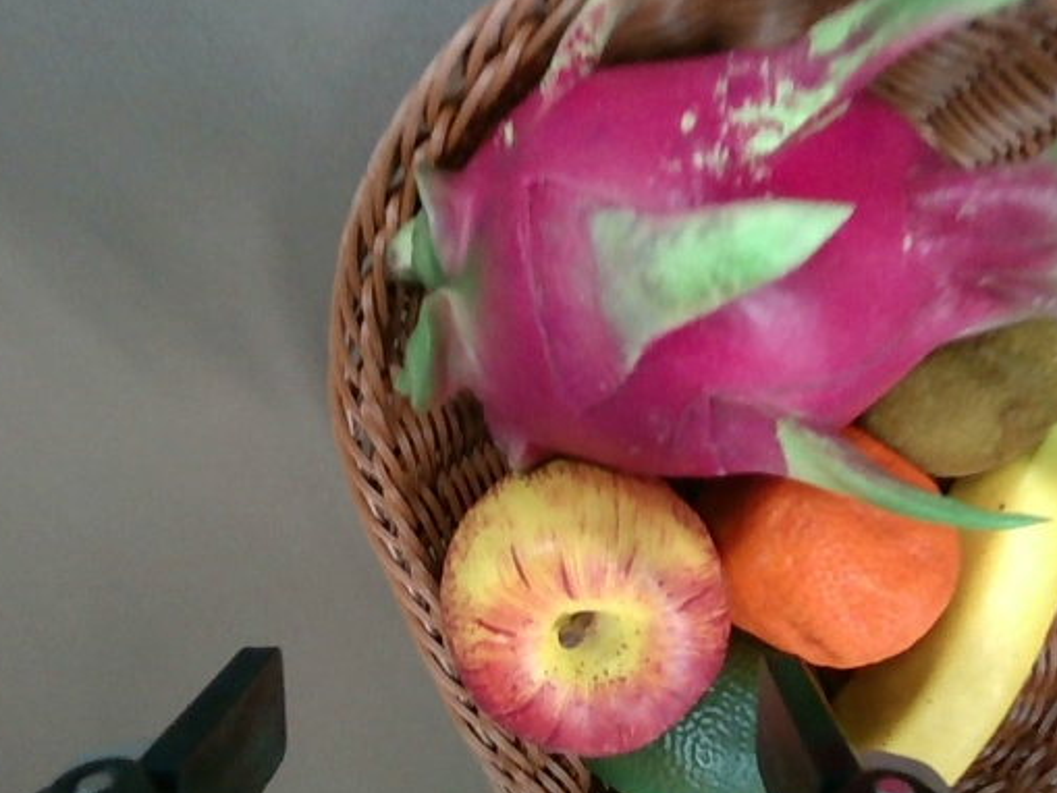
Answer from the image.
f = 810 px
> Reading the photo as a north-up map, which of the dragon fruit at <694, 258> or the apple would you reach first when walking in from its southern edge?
The apple.
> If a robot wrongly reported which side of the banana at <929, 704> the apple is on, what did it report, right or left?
Right.
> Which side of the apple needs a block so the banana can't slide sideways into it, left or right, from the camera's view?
Right.
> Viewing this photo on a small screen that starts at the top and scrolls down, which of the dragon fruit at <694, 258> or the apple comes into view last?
The apple.
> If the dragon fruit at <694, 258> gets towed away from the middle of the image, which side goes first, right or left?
Right.
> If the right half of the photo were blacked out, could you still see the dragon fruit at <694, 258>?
No.
